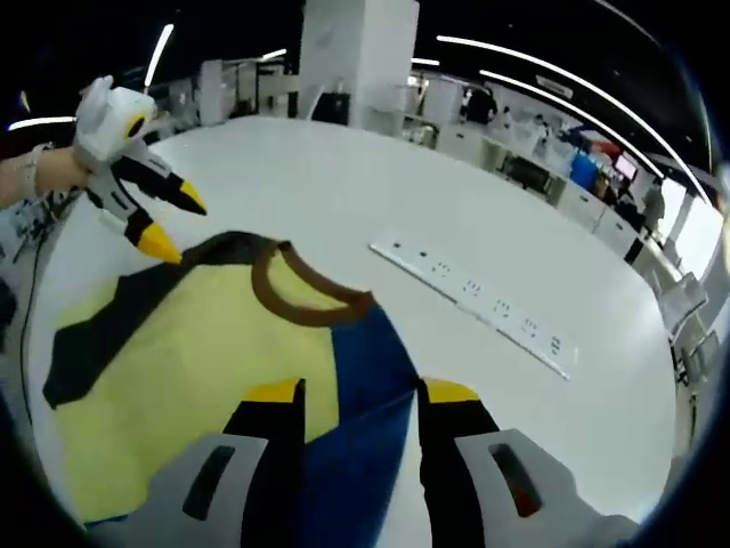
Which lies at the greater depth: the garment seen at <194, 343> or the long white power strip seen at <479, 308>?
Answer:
In this photo, of the garment seen at <194, 343> and the long white power strip seen at <479, 308>, the more distant one is the long white power strip.
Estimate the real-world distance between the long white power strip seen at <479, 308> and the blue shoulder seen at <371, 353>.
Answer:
The distance from the long white power strip seen at <479, 308> to the blue shoulder seen at <371, 353> is 0.131 m.
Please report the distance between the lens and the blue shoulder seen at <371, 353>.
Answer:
The image puts the blue shoulder seen at <371, 353> at a depth of 0.183 m.
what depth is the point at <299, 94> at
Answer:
The camera sees the point at <299, 94> at a depth of 2.452 m.
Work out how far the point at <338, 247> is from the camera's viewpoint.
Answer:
The point at <338, 247> is at a depth of 0.285 m.
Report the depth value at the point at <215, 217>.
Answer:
The distance from the camera to the point at <215, 217> comes out to 0.317 m.
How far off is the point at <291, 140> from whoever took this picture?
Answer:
Measured from the camera, the point at <291, 140> is 0.680 m away.
